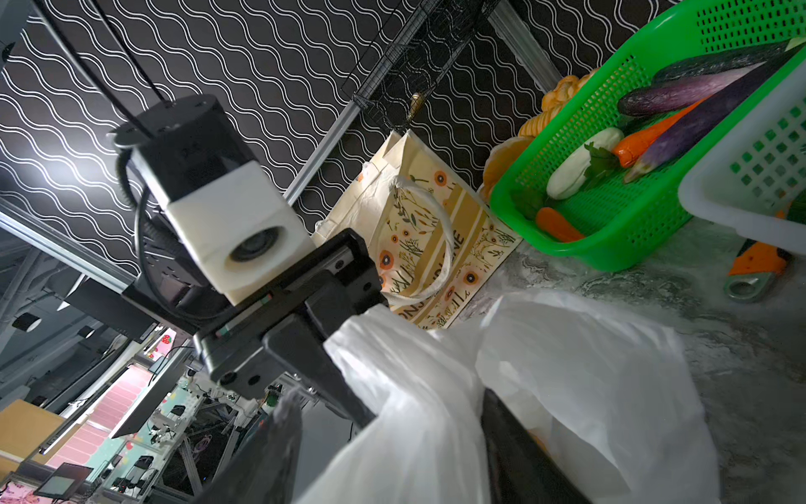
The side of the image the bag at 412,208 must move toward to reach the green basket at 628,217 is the right.
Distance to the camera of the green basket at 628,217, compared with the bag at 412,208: closer.
